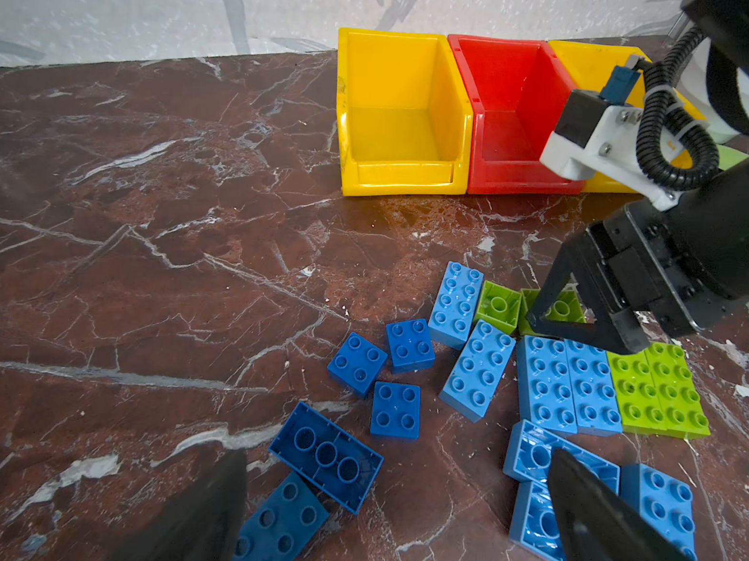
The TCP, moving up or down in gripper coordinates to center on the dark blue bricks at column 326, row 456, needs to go 0.090 m down.
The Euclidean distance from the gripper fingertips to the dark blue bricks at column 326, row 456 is 0.124 m.
